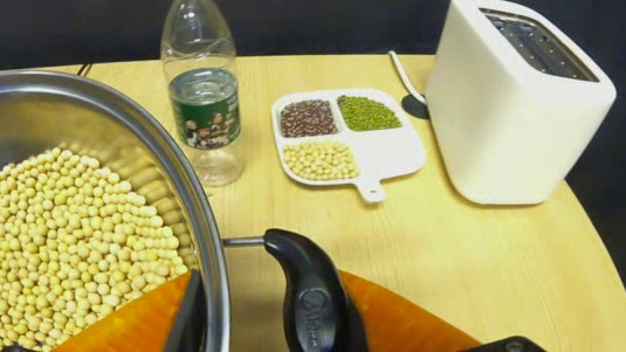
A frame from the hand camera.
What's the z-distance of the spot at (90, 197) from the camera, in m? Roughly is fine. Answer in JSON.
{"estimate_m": 0.18}
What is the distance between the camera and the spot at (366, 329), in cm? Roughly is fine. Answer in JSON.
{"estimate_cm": 10}
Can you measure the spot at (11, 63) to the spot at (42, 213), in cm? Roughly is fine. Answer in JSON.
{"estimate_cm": 69}
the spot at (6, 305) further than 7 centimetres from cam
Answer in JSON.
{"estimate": true}
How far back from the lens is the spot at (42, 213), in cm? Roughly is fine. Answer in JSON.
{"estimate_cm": 17}
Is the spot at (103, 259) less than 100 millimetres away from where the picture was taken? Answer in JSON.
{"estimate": false}
